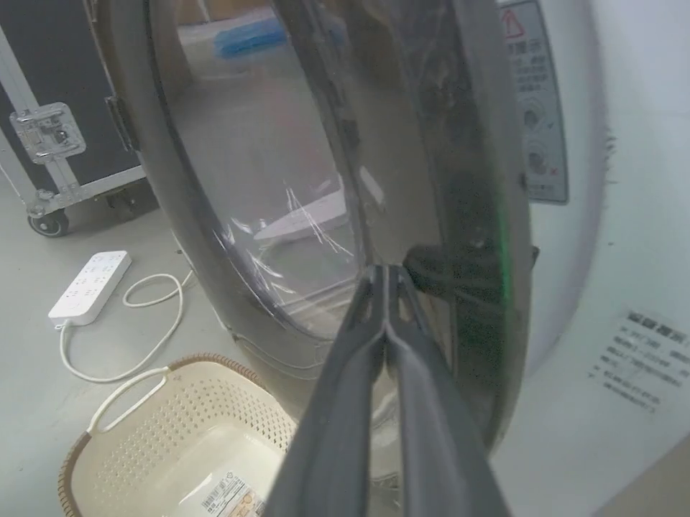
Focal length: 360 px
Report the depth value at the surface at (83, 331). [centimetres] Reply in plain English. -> The camera sees the surface at (83, 331) at a depth of 82 cm.
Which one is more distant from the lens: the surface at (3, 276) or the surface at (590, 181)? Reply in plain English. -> Between the surface at (3, 276) and the surface at (590, 181), the object deeper in the scene is the surface at (3, 276).
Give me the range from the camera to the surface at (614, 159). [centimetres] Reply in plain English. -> Looking through the camera, the surface at (614, 159) is about 11 cm away.
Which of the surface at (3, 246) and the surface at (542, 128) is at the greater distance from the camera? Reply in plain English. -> Between the surface at (3, 246) and the surface at (542, 128), the object deeper in the scene is the surface at (3, 246).
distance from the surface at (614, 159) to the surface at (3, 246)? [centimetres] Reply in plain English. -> The straight-line distance between the surface at (614, 159) and the surface at (3, 246) is 153 cm.
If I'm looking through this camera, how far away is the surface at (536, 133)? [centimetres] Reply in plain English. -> The camera sees the surface at (536, 133) at a depth of 14 cm.
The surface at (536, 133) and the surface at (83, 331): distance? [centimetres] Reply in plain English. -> The actual distance between the surface at (536, 133) and the surface at (83, 331) is close to 97 cm.
